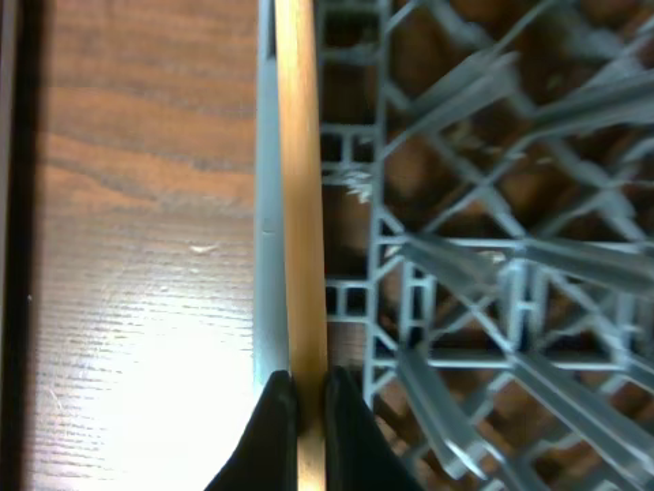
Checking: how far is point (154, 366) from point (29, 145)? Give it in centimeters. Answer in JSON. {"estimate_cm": 12.0}
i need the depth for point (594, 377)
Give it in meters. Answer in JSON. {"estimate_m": 0.210}
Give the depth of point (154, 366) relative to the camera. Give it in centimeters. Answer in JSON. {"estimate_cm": 21.5}
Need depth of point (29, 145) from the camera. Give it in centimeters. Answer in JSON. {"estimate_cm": 20.0}
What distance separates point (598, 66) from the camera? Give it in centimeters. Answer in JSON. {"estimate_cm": 18.6}
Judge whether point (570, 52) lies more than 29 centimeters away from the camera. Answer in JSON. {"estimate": false}
